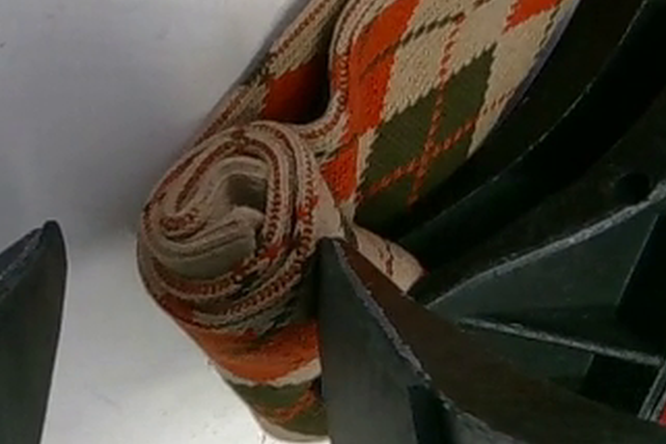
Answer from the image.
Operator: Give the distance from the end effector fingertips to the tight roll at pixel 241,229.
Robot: Approximately 0.011 m.
